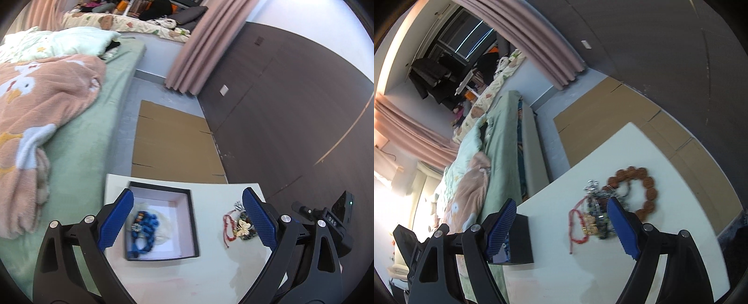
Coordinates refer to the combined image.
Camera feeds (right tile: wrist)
Q1. Which has the larger distance to the camera, the spot at pixel <476, 87> or the spot at pixel <675, 136>?
A1. For the spot at pixel <476, 87> versus the spot at pixel <675, 136>, the deeper object is the spot at pixel <476, 87>.

Q2. Which has the larger distance to the camera, the spot at pixel <595, 71> or the spot at pixel <626, 58>?
A2. For the spot at pixel <595, 71> versus the spot at pixel <626, 58>, the deeper object is the spot at pixel <595, 71>.

Q3. Which has the larger distance to the camera, the spot at pixel <567, 38> or the spot at pixel <633, 187>?
A3. For the spot at pixel <567, 38> versus the spot at pixel <633, 187>, the deeper object is the spot at pixel <567, 38>.

Q4. Is it more than 60 in from the camera to the spot at pixel <505, 118>? Return a boolean.
A4. False

Q5. Based on this photo, what's the distance between the spot at pixel <633, 187> and the spot at pixel <595, 71>, in inches?
A5. The Euclidean distance from the spot at pixel <633, 187> to the spot at pixel <595, 71> measures 60.1 in.

